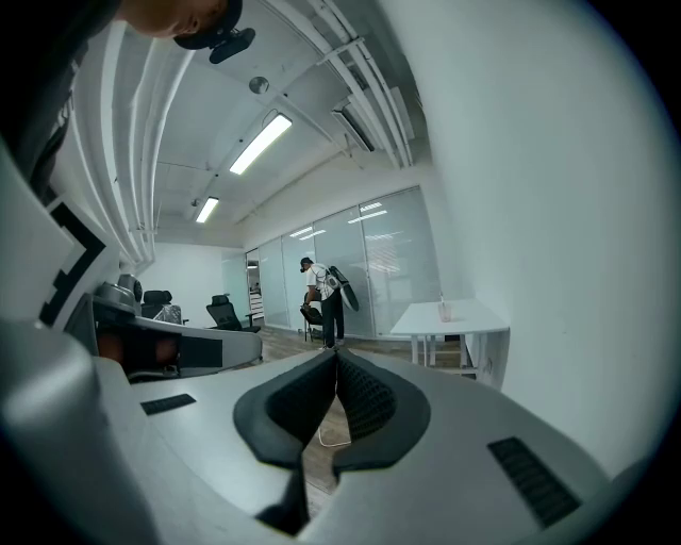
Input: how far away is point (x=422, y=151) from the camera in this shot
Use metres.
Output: 2.15 m
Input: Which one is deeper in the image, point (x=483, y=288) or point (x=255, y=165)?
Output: point (x=255, y=165)
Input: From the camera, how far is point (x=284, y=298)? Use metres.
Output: 3.82 m
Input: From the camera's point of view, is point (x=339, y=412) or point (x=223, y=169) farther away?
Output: point (x=223, y=169)
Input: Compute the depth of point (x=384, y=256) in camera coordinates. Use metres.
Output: 2.56 m
